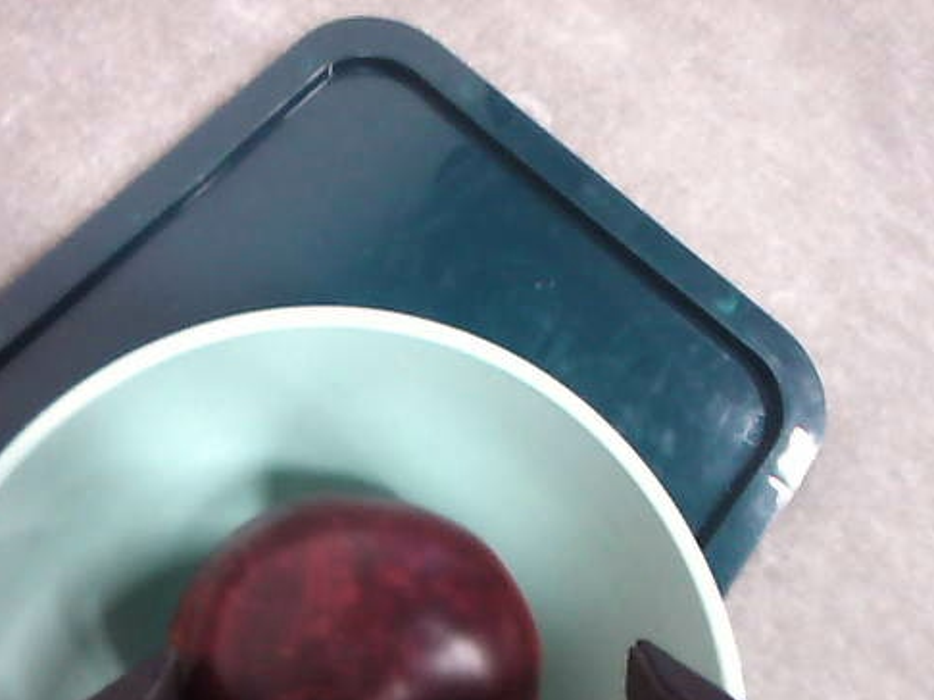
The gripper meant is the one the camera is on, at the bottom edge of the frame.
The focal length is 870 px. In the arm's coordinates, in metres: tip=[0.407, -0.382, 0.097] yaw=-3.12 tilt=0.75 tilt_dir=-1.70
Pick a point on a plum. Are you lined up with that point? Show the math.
Plum: pixel (354, 674)
Going straight down, the gripper lands at: (415, 670)
Gap right in the image ~ -0.009 m
Gap up in the image ~ -0.001 m
Image right, in the arm's axes = (cos(yaw), sin(yaw)) = (cos(-3.12), sin(-3.12)) = (-1.000, -0.022)
Image up, in the arm's axes = (-sin(yaw), cos(yaw)) = (0.022, -1.000)
Move = gap right * image right + gap up * image up = -0.009 * (-1.000, -0.022) + (-0.001) * (0.022, -1.000) = (0.009, 0.001) m
Target = tip + move = (0.407, -0.382) + (0.009, 0.001) = (0.416, -0.381) m
Length of the move = sqrt(0.009**2 + 0.001**2) = 0.009 m
Lined up (within 0.02 m)? 0.009 < 0.02, so yes
